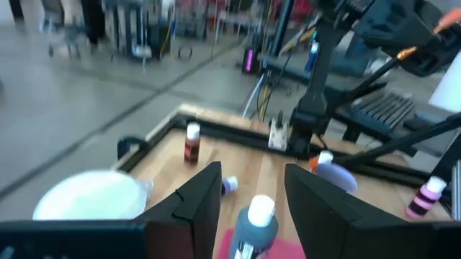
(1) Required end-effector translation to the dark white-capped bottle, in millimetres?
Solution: right by 18 millimeters, then down by 123 millimeters, then forward by 110 millimeters
